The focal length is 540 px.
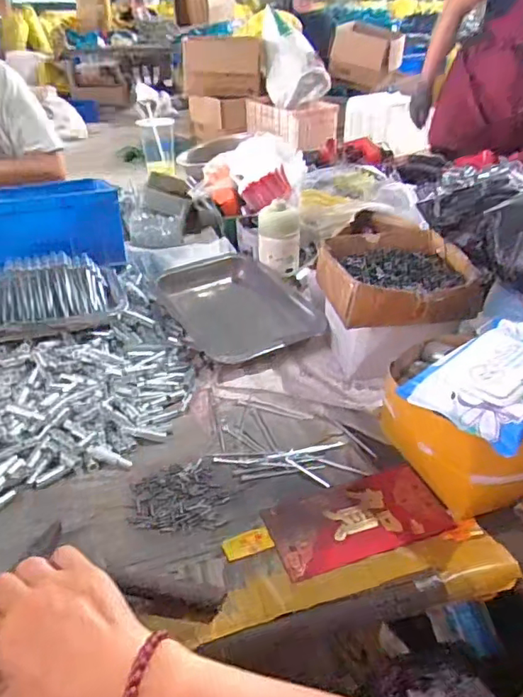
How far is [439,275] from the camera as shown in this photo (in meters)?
0.692

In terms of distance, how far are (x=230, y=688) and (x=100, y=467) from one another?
300mm

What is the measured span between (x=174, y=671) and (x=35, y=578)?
120 mm

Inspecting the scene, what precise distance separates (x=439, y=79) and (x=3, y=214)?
1.436 meters

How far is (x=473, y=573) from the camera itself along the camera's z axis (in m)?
0.465

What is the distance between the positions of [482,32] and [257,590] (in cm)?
175.9

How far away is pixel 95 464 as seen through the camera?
58.3 centimetres

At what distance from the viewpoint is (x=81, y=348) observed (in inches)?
27.20

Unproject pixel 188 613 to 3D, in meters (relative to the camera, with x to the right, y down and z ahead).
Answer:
(-0.058, 0.212, 0.436)

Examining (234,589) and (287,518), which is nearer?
(234,589)

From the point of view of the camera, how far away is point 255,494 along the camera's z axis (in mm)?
550

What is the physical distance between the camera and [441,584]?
1.515 feet

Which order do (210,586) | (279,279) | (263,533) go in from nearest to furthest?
1. (210,586)
2. (263,533)
3. (279,279)

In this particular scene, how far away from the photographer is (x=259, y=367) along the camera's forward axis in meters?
0.750

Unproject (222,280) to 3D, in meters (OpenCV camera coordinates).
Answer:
(-0.064, -0.113, 0.902)

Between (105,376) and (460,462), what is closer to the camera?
(460,462)

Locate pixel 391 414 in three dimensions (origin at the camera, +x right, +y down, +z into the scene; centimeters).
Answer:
(14.2, 7.2, 59.5)

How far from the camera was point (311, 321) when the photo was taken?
31.61 inches

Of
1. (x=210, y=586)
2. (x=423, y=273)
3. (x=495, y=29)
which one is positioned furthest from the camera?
(x=495, y=29)

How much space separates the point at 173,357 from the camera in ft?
2.441

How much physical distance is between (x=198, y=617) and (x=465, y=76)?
1.739m

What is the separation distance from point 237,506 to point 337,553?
0.356ft
